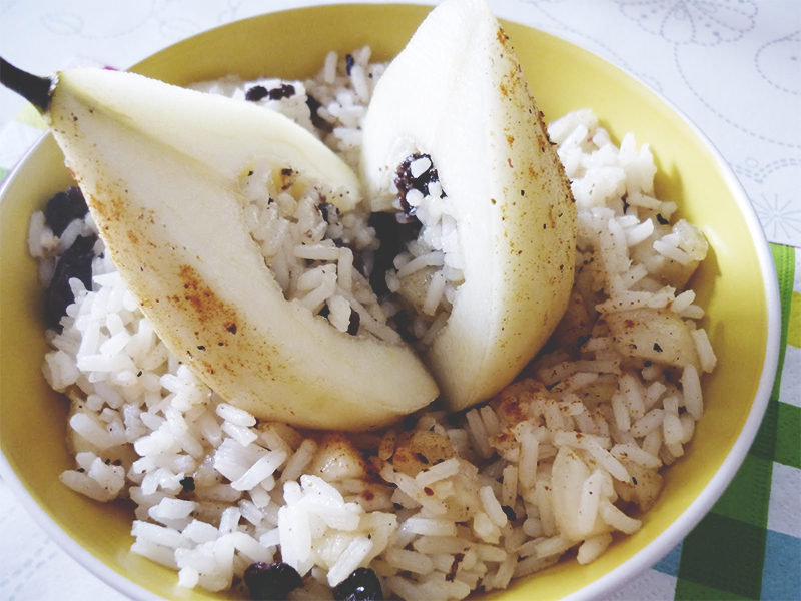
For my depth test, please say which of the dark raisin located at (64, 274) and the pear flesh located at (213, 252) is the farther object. the dark raisin
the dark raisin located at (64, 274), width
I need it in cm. 0.9 centimetres
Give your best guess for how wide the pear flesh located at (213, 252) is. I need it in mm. 45 millimetres
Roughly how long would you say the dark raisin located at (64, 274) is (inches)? 0.8 inches
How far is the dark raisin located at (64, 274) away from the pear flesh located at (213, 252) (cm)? 5.7 centimetres
